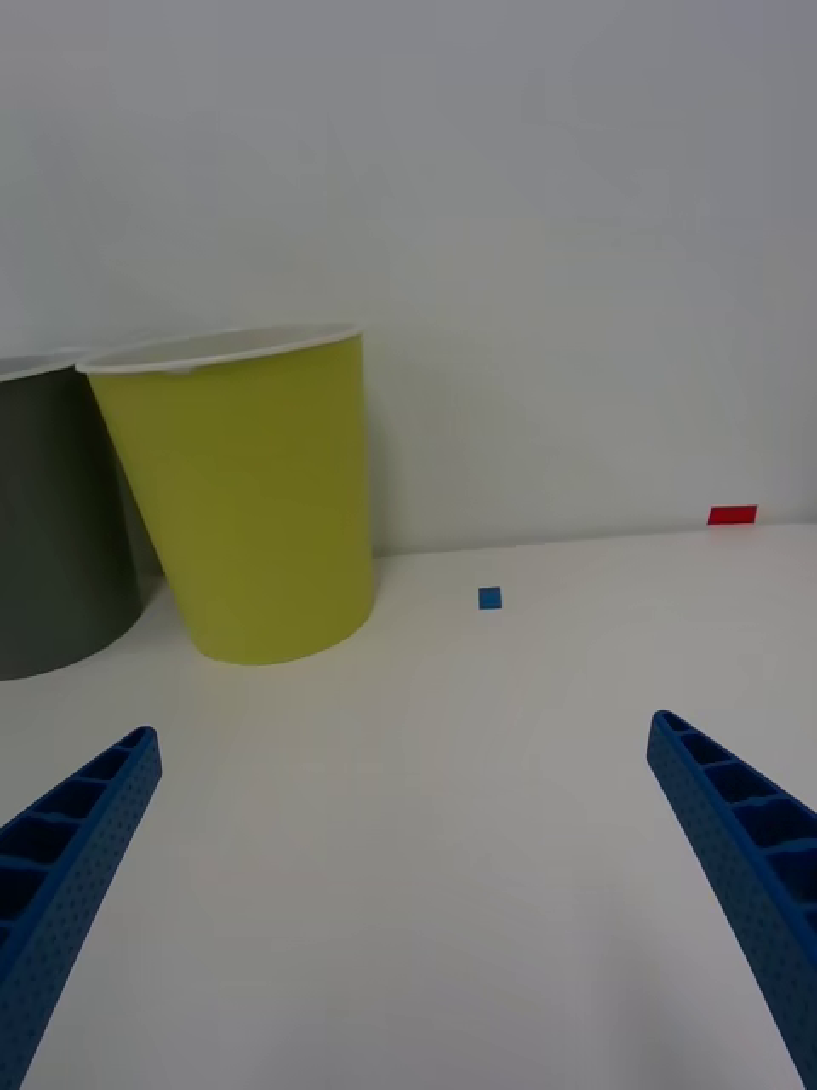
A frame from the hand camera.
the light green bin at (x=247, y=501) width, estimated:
17.5 cm
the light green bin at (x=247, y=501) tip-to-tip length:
28.2 cm
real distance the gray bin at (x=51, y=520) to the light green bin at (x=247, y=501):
18.4 cm
